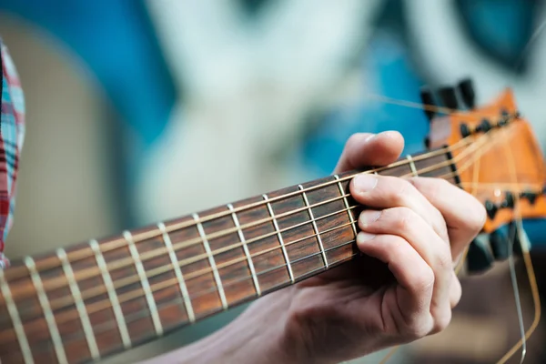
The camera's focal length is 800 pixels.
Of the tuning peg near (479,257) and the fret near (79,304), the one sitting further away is the tuning peg.
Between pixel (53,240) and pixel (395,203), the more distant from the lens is pixel (53,240).
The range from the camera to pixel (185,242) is 39.1 cm.
